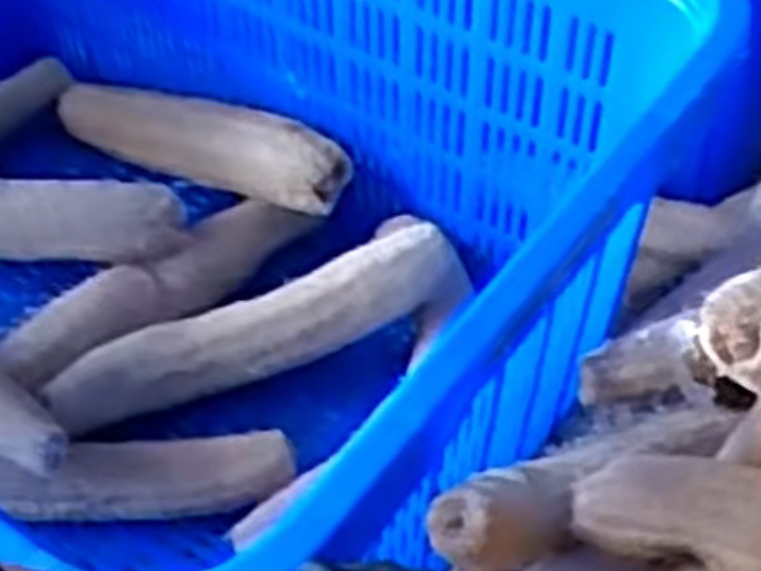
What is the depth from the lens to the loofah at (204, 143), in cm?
111.0
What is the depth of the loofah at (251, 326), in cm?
98.2
